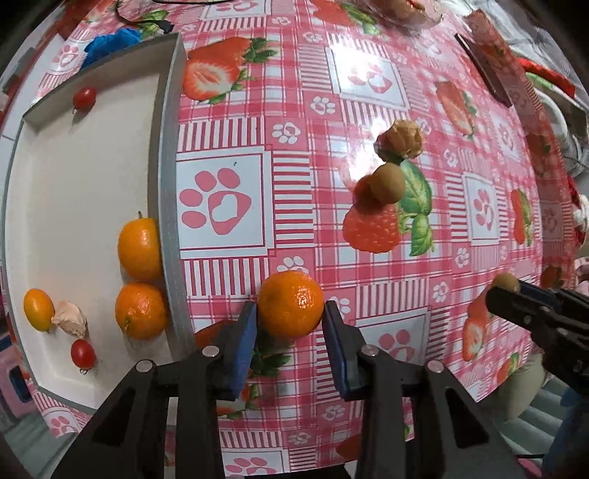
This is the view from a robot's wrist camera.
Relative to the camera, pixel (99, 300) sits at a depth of 4.9 inches.
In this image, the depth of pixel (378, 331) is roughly 6.1 inches.
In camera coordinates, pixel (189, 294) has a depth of 5.5 inches.
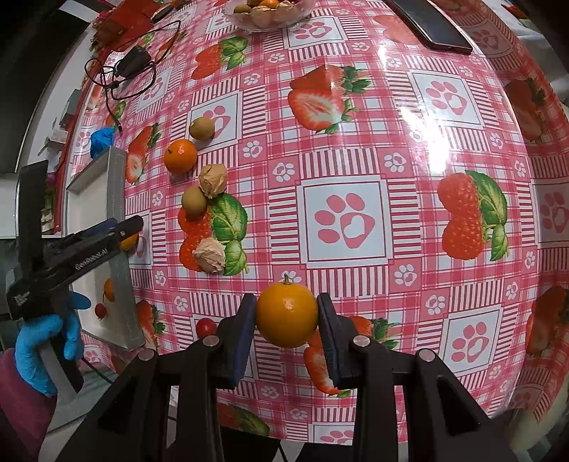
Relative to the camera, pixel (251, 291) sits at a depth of 7.7 inches.
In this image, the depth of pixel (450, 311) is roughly 5.8 inches.
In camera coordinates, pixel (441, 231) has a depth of 6.0 inches.
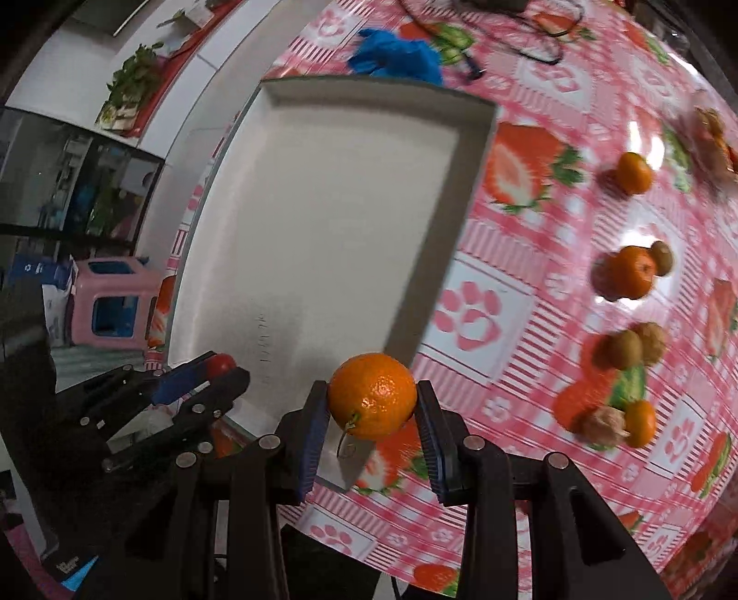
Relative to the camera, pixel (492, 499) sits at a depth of 2.0 inches.
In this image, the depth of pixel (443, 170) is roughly 7.1 inches.
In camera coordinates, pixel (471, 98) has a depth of 5.6 inches.
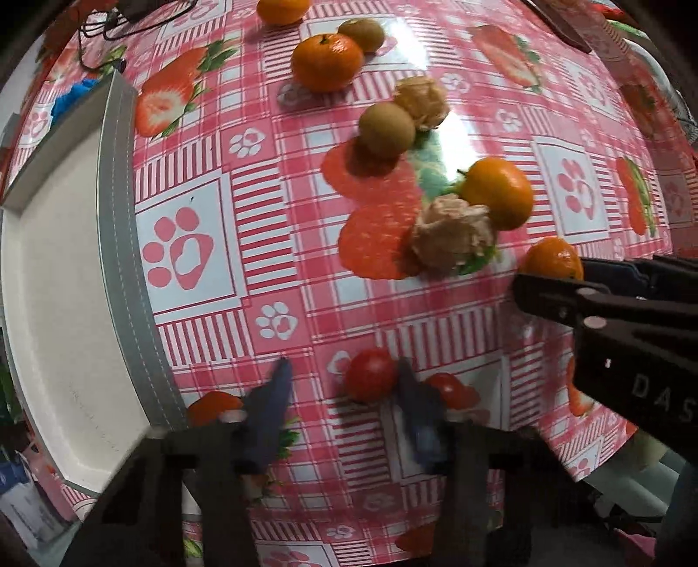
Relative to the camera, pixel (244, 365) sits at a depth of 4.9 inches.
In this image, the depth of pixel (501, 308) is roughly 4.9 inches.
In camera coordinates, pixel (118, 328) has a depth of 3.6 inches.
